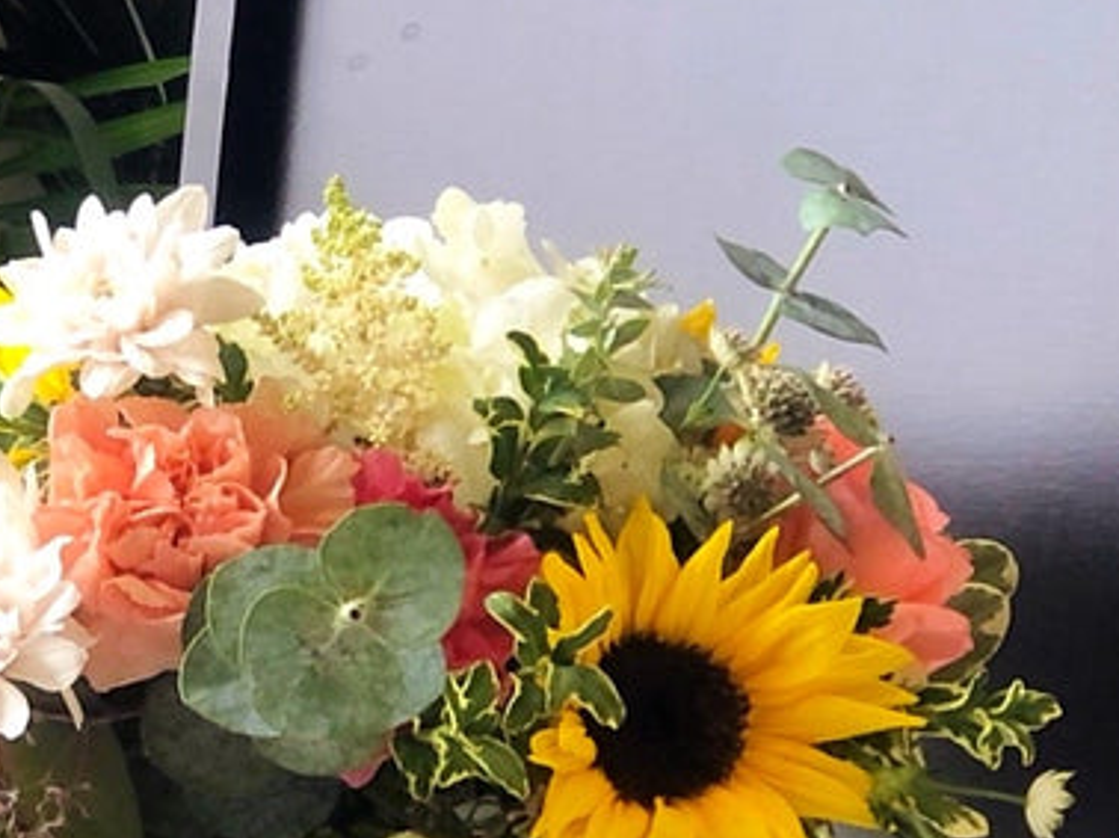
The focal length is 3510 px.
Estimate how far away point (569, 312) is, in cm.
79.1
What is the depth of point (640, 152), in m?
1.06
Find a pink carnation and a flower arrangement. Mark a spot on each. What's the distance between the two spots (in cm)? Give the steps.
Pink carnation: at (176, 510), depth: about 74.5 cm
Flower arrangement: at (333, 697), depth: about 71.4 cm
Difference across the image: about 5.3 cm
Depth difference = 74.5 - 71.4 = 3.1 cm
Straight-line distance = sqrt(difference across the image^2 + depth difference^2) = sqrt(5.3^2 + 3.1^2) = 6.1 cm
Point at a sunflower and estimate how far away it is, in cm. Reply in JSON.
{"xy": [708, 718], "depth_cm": 75.2}
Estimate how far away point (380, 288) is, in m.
0.78
